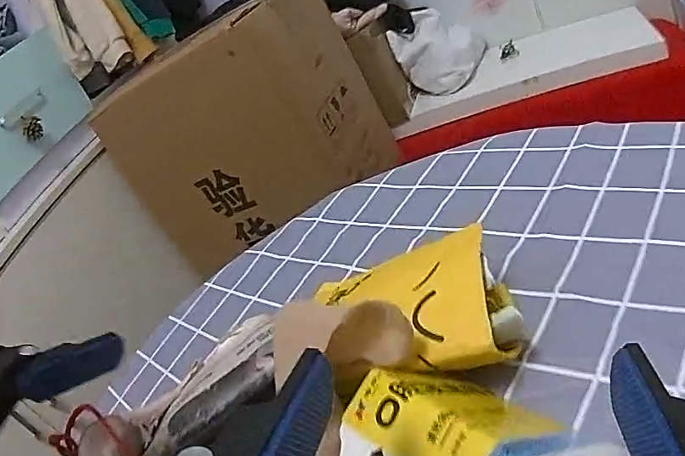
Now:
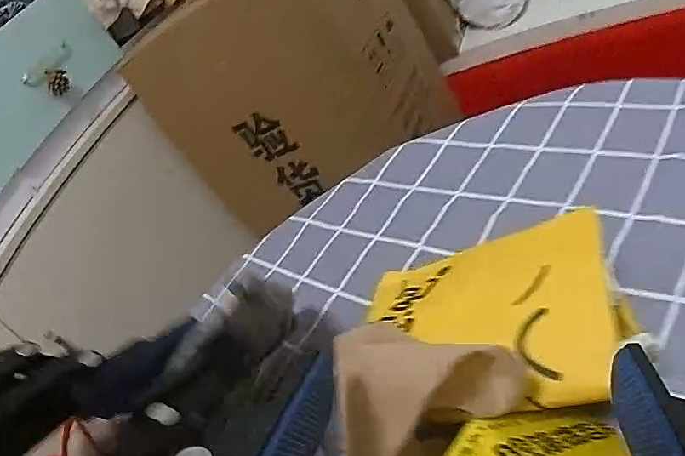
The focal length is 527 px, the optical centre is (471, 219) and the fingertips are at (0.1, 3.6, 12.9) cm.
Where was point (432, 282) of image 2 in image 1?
[357, 284]
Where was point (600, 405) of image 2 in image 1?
[483, 371]
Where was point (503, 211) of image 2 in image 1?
[421, 237]
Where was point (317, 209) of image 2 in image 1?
[269, 243]
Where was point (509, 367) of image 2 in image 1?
[398, 322]
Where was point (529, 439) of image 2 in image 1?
[418, 384]
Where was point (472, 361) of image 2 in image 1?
[367, 313]
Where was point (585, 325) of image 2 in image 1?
[462, 300]
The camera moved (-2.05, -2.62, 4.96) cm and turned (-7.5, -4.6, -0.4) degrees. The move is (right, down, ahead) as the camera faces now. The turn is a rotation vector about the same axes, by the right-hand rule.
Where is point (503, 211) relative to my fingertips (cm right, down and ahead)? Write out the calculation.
In image 1: (421, 237)
Lens distortion: small
Corrected for the turn = (421, 237) rotated by (7.5, 4.6, 0.4) degrees = (464, 168)
Disparity in y = 168 - 211 = -43 px
Pixels from centre = 168 - 219 = -51 px
Depth = (focal length · move down - pixels from centre · move ahead) / disparity = (527 · (-2.62) - (-51) · 4.96) / (-43) = (-1380.74 - (-252.96)) / (-43) = -1127.78 / (-43) = 26.2 cm
Right of the camera = (x - centre x) · depth / focal length = (503 - 471) · 26.2 / 527 = 1.6 cm
Down from the camera = (y - centre y) · depth / focal length = (211 - 219) · 26.2 / 527 = -0.4 cm
Offset = (right, down, depth) - fingertips = (1.6, -0.4, 26.2) - (0.1, 3.6, 12.9) = (1.5, -4.0, 13.3) cm
Would the fingertips close on that exact spot? no
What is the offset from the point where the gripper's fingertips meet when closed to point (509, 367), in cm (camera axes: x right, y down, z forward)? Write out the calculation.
In image 1: (398, 322)
Lens distortion: small
Corrected for the turn = (398, 322) rotated by (7.5, 4.6, 0.4) degrees = (441, 251)
Disparity in y = 251 - 367 = -116 px
Pixels from centre = 251 - 219 = 32 px
Depth = (focal length · move down - pixels from centre · move ahead) / disparity = (527 · (-2.62) - 32 · 4.96) / (-116) = (-1380.74 - 158.72) / (-116) = -1539.46 / (-116) = 13.3 cm
Right of the camera ≈ 1.0 cm
Down from the camera ≈ 3.9 cm
Offset = (right, down, depth) - fingertips = (1.0, 3.9, 13.3) - (0.1, 3.6, 12.9) = (0.9, 0.3, 0.4) cm
Would the fingertips close on that exact spot? yes
